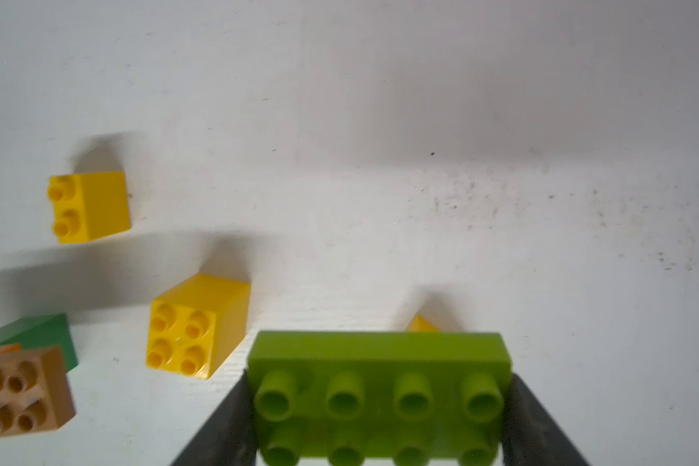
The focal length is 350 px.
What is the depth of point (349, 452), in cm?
8.5
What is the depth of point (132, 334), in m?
0.211
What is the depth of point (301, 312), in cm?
20.3
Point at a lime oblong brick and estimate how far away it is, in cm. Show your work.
Position in the image: (355, 395)
Endpoints: (253, 400), (504, 402)
Span in pixels = √((504 − 253)² + (402 − 400)²) = 251 px
Real span ≈ 5.6 cm
Distance = focal length × real span ÷ span in pixels = 350 × 5.6 ÷ 251 = 7.8 cm
